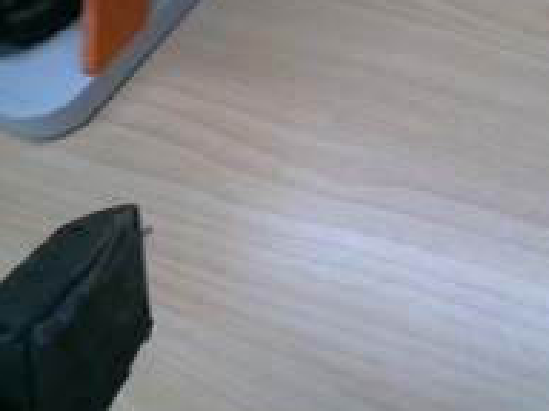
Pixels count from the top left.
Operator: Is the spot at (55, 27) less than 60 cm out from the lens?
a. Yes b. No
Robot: a
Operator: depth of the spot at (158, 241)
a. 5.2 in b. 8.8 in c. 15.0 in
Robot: b
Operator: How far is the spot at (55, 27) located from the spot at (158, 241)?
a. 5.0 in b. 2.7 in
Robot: a
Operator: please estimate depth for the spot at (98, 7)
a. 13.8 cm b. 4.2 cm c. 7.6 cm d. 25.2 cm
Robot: d
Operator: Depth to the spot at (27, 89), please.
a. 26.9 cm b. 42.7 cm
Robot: a
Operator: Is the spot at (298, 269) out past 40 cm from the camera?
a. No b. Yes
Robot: a
